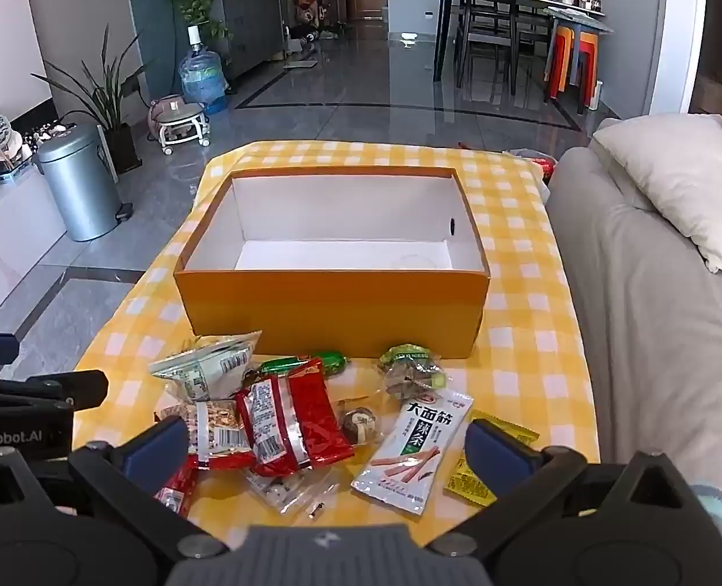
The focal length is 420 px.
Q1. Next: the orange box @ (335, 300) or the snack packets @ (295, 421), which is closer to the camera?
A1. The snack packets

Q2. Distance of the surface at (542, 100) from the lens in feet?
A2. Approx. 8.6 ft

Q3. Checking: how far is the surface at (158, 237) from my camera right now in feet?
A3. Approx. 4.5 ft

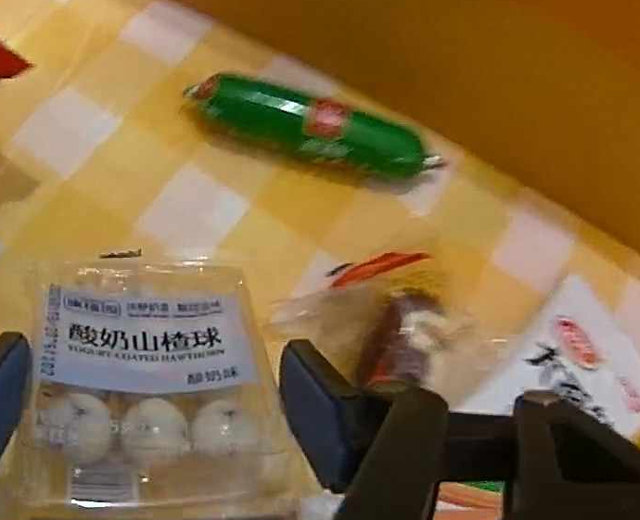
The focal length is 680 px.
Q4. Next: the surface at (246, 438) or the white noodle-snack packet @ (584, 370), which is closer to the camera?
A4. The surface at (246, 438)

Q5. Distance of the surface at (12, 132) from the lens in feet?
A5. Approx. 0.8 ft

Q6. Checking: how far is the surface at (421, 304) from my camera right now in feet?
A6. Approx. 0.7 ft

